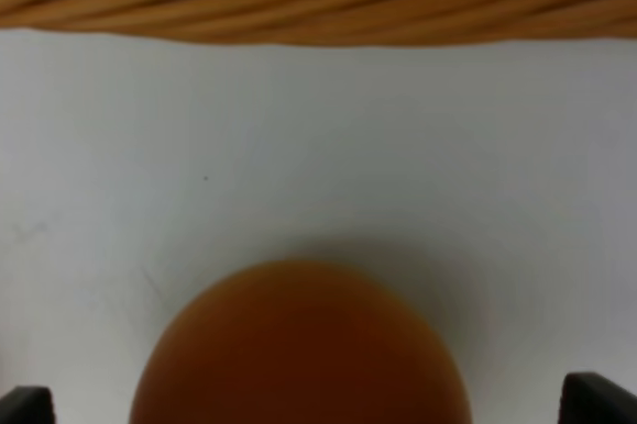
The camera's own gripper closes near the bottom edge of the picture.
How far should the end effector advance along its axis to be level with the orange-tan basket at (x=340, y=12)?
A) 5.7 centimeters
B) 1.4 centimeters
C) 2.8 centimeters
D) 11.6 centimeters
A
